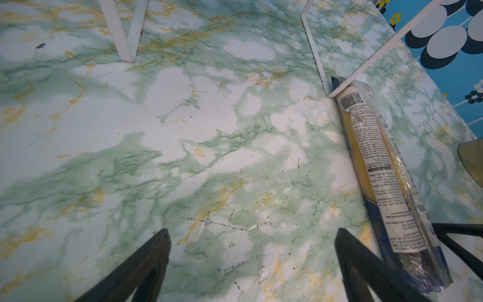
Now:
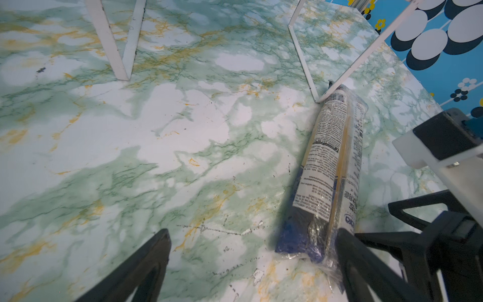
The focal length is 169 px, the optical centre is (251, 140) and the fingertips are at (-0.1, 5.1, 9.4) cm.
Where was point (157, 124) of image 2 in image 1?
[162, 110]
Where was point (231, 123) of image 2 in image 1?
[239, 113]
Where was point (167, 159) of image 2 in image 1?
[172, 148]
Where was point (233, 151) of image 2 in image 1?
[240, 143]
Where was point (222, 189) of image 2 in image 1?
[228, 181]
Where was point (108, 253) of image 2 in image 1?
[108, 243]
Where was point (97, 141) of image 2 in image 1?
[98, 125]
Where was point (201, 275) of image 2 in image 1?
[205, 271]
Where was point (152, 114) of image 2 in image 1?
[157, 99]
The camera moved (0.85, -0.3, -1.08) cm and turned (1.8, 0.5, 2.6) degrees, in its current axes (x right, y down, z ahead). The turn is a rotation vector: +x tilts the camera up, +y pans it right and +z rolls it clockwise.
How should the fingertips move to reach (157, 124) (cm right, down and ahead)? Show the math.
Same point in image 1: (162, 110)
Lens distortion: small
Without the rotation = (162, 110) rotated by (-1.8, -0.5, -2.6) degrees = (159, 119)
Shift in y = 119 - 124 = -5 px, too small to triangulate
Depth ~ 18.7 cm
Right of the camera ~ -10.5 cm
Down from the camera ~ -1.6 cm
Offset = (right, down, depth) - fingertips = (-10.5, -1.6, 18.7) - (-0.1, 5.1, 9.4) = (-10.4, -6.7, 9.3) cm
If I closed now, would that point be between the fingertips? no
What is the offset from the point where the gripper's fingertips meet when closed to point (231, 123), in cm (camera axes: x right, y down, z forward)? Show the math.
Same point in image 1: (239, 113)
Lens distortion: small
Without the rotation = (239, 113) rotated by (-1.8, -0.5, -2.6) degrees = (236, 119)
Shift in x = 236 - 231 = 5 px, too small to triangulate
Depth ~ 22.0 cm
Right of the camera = (x - centre x) * depth / focal length = (231 - 251) * 22.0 / 169 = -2.6 cm
Down from the camera = (y - centre y) * depth / focal length = (123 - 140) * 22.0 / 169 = -2.2 cm
Offset = (right, down, depth) - fingertips = (-2.6, -2.2, 22.0) - (-0.1, 5.1, 9.4) = (-2.5, -7.3, 12.6) cm
If I closed now, would that point be between the fingertips? no
